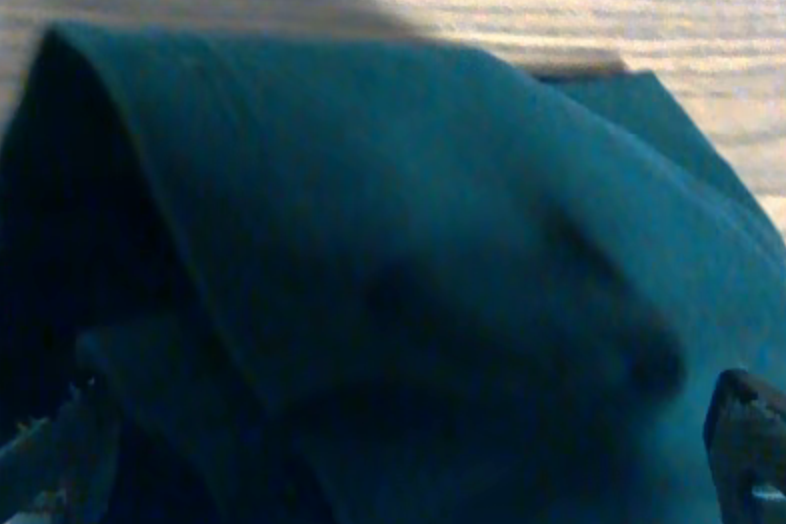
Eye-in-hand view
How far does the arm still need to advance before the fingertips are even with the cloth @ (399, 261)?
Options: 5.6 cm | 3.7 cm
5.6 cm
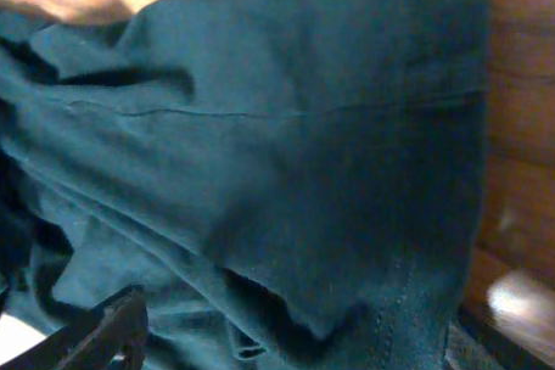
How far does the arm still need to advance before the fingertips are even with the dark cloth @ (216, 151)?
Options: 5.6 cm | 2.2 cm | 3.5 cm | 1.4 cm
3.5 cm
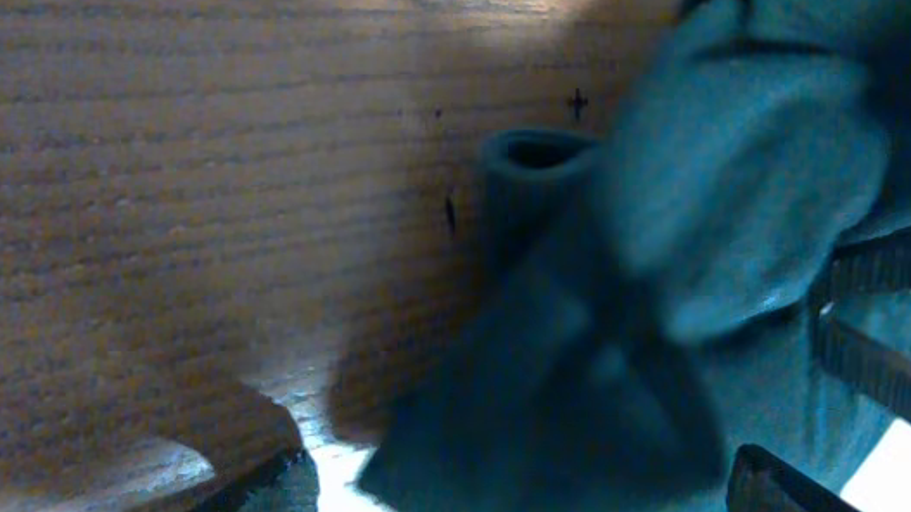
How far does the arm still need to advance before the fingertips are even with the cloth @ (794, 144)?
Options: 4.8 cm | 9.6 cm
4.8 cm
